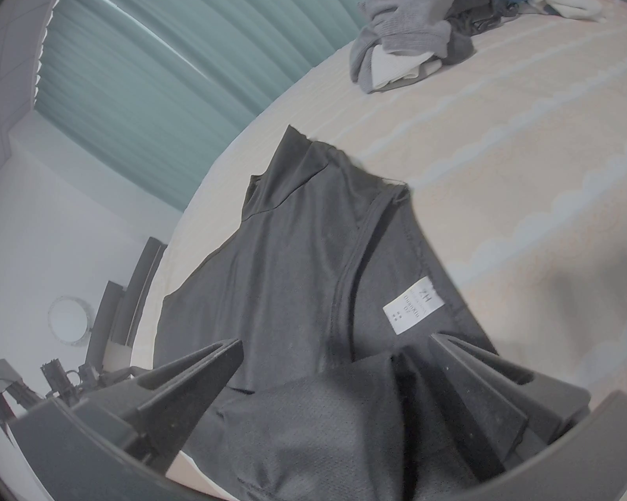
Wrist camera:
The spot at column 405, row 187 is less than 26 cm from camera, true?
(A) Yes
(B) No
(A)
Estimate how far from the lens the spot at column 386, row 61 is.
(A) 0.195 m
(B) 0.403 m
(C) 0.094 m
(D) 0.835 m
(A)
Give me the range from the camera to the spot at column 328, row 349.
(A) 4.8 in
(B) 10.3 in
(A)
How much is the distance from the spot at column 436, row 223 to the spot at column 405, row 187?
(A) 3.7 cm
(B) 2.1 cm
(A)
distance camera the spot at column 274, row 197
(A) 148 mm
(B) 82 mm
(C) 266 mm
(C)
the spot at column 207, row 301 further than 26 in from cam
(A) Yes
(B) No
(B)
